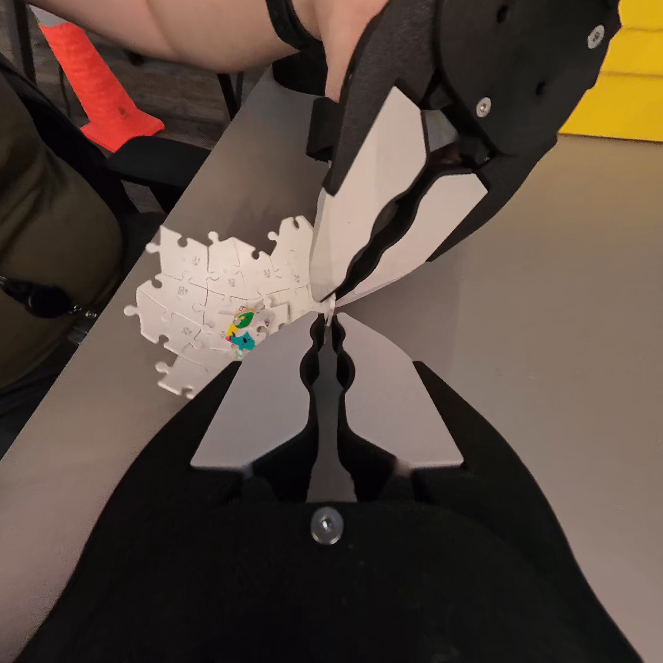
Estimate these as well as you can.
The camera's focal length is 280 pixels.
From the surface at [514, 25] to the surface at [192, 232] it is 22.0 cm.
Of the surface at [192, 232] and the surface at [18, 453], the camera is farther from the surface at [192, 232].
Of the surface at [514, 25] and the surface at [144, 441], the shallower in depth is the surface at [514, 25].
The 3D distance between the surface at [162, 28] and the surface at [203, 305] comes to 26.1 cm.
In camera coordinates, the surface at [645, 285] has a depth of 20.2 cm.
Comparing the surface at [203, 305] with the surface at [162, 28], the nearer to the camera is the surface at [203, 305].
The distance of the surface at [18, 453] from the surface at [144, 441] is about 7.0 cm.
